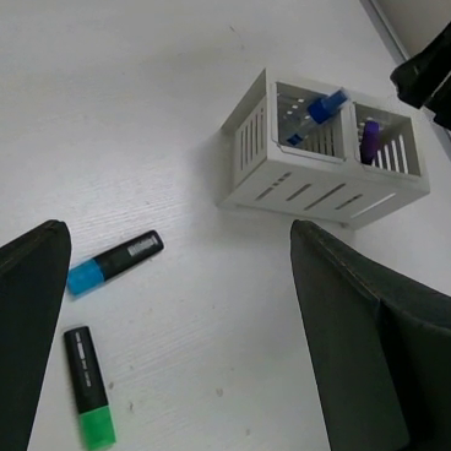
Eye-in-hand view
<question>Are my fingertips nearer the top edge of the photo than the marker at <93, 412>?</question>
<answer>Yes.</answer>
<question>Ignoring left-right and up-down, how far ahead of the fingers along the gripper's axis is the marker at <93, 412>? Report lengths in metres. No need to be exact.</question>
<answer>Looks like 0.02 m.</answer>
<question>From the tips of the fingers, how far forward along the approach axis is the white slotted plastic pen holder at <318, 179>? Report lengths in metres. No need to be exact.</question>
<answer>Around 0.22 m to go.</answer>
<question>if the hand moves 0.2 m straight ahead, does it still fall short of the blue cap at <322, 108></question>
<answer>yes</answer>
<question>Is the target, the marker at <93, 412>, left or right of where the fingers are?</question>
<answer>Left, I think.</answer>
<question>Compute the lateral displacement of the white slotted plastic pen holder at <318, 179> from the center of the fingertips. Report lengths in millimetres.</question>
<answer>Should be 127 mm right.</answer>
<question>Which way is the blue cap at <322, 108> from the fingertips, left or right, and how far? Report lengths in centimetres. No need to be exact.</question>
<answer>I'd say 14 cm right.</answer>
